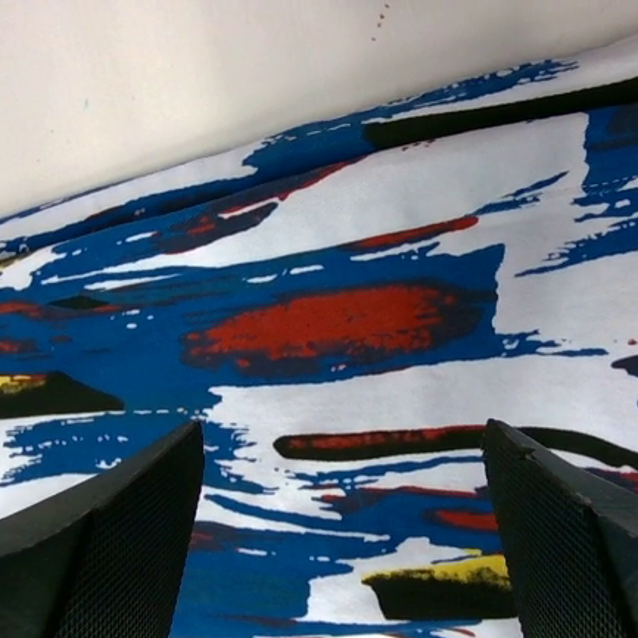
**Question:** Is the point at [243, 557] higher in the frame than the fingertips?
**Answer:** No.

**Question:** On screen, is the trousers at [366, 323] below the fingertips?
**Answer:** No.

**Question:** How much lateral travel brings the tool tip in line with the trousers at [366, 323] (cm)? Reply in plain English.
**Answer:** The sideways correction needed to align the end effector with the trousers at [366, 323] is 1.0 cm to the right.

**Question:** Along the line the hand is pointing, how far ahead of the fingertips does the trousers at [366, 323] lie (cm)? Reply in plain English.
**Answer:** The along-axis distance from the fingertips to the trousers at [366, 323] works out to 8.0 cm.

